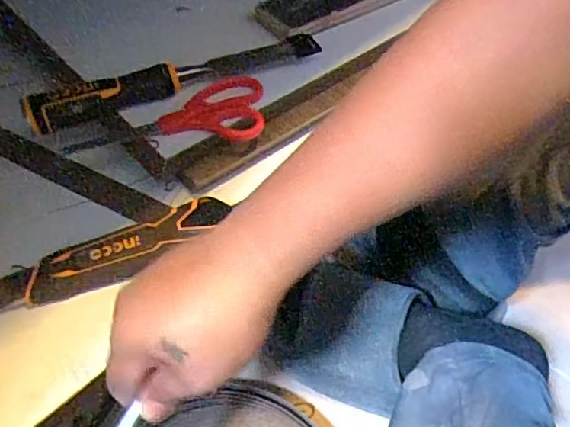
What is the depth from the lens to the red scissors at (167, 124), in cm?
47.9
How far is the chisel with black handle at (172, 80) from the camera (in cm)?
49.8
